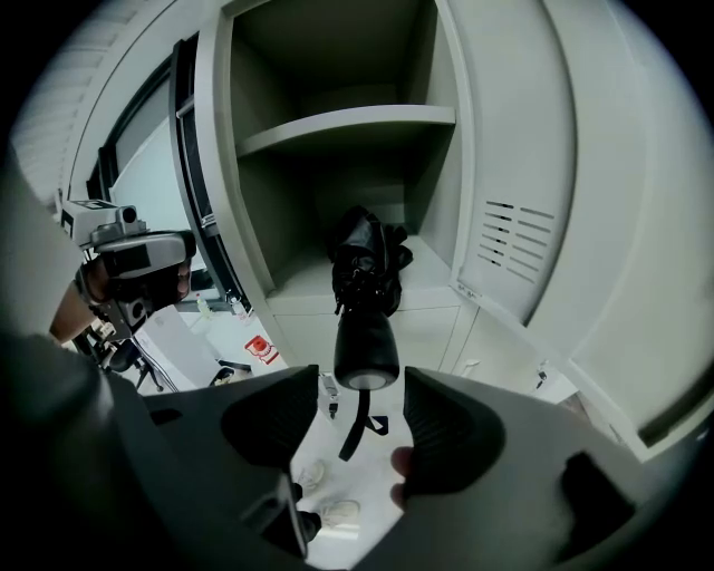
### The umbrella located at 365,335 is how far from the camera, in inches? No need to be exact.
4

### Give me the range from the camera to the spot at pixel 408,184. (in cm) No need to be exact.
42

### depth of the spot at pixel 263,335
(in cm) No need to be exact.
96

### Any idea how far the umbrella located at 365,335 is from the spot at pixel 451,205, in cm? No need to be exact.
22

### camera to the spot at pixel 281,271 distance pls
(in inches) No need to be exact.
11

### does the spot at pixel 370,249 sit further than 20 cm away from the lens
No

